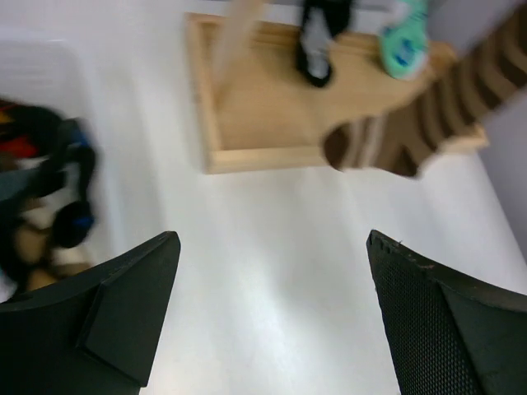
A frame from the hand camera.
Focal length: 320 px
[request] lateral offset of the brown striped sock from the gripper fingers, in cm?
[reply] 14.3 cm to the right.
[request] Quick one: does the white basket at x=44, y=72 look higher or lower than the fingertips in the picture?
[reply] Higher.
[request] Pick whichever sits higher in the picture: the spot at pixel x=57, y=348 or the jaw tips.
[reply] The jaw tips.
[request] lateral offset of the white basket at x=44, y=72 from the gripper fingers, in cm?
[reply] 25.6 cm to the left.
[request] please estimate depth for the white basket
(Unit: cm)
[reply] About 36.0 cm.
